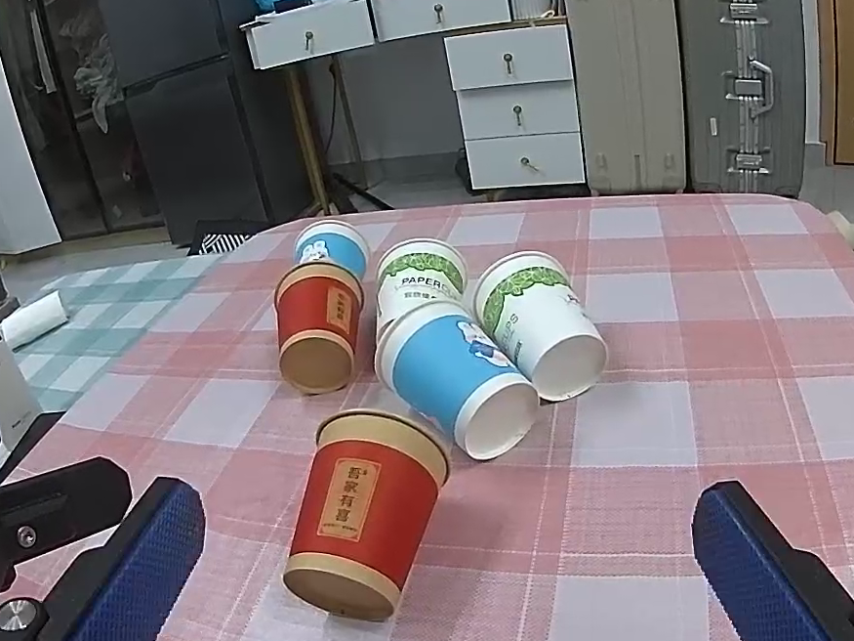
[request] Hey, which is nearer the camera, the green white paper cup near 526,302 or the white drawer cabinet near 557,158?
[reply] Going with the green white paper cup.
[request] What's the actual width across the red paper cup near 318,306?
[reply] 60 mm
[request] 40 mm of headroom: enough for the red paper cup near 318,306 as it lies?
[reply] no
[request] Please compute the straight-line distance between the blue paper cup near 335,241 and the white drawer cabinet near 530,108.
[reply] My estimate is 1408 mm.
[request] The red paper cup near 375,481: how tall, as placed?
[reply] It stands 71 mm high.
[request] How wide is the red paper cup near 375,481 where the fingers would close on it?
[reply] Around 58 mm across.
